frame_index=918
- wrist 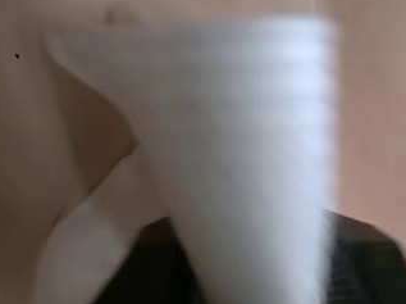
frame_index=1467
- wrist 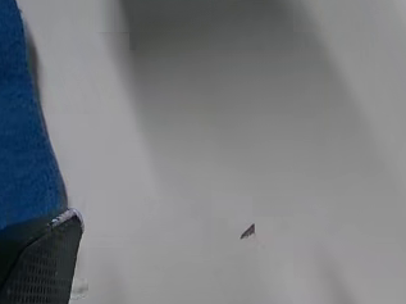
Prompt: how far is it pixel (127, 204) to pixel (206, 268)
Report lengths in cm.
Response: 3.5 centimetres

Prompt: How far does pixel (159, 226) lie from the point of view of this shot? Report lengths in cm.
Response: 17.3 centimetres

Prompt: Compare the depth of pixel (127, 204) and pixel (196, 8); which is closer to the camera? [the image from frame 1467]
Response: pixel (127, 204)

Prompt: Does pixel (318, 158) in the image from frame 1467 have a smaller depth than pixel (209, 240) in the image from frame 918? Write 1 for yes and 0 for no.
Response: 0

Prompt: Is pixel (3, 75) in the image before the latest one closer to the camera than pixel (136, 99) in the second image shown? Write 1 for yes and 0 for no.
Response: 1

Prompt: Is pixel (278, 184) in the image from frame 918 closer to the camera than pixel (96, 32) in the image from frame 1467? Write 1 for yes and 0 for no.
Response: 1

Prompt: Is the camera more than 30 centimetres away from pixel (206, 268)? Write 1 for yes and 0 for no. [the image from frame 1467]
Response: 0

